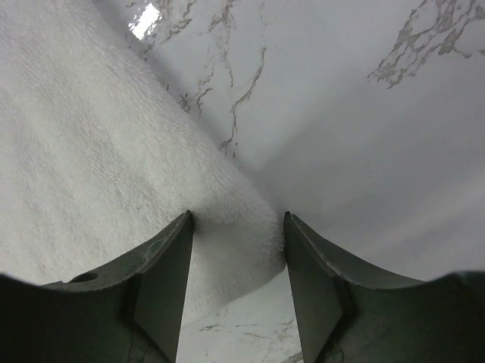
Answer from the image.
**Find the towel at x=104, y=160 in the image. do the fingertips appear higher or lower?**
In the image, the fingertips appear lower than the towel at x=104, y=160.

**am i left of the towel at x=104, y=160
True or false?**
False

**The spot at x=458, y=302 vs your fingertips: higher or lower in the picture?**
The spot at x=458, y=302 is lower in the picture.

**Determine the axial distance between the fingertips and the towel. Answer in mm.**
Around 24 mm forward.

